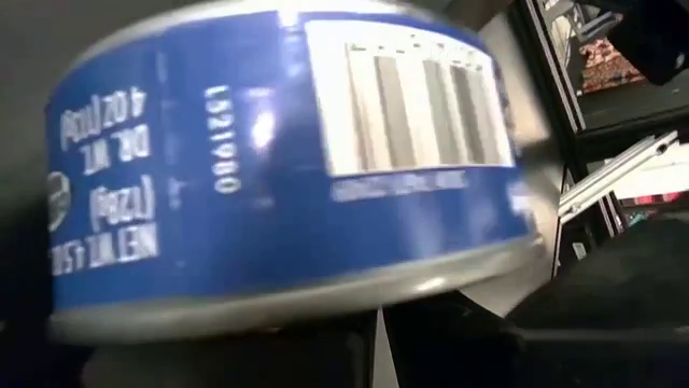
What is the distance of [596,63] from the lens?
3.936 m

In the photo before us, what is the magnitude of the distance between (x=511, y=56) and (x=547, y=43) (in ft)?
0.313

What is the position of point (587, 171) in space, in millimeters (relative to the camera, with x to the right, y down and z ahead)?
(298, -31, 429)

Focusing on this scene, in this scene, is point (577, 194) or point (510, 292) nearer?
point (510, 292)

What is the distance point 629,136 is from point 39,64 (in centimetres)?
50.4

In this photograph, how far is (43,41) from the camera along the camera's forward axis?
0.080 m

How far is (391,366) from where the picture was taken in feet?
0.475

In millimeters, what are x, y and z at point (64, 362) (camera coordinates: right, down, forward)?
(-61, 35, 74)

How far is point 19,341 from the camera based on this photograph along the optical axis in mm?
70

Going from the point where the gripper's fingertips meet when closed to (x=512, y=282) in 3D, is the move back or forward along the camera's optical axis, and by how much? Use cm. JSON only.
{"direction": "forward", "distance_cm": 14.3}

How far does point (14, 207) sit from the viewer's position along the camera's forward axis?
72 millimetres

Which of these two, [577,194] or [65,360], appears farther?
[577,194]

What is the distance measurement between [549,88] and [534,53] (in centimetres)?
4.7

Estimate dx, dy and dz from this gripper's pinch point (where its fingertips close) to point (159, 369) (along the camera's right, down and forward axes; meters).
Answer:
(-0.029, -0.001, -0.074)

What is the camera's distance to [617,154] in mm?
405

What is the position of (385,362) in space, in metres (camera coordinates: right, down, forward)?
(0.016, 0.068, 0.143)

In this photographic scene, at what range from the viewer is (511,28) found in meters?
0.358

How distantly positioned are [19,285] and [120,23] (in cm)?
6.8

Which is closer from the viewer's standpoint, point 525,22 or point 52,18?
point 52,18

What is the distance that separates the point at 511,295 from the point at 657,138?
0.949 ft

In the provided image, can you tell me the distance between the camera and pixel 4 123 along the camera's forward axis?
73 mm

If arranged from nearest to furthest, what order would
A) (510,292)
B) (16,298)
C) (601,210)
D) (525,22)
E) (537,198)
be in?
(16,298) → (510,292) → (537,198) → (525,22) → (601,210)

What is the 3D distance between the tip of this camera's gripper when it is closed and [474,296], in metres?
0.124

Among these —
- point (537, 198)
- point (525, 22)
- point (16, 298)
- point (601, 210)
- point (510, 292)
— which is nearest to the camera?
point (16, 298)

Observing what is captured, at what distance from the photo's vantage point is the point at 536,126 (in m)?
0.366

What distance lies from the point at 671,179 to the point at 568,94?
372.0 centimetres

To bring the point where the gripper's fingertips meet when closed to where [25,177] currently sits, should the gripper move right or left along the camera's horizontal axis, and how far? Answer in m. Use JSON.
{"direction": "left", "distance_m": 0.079}
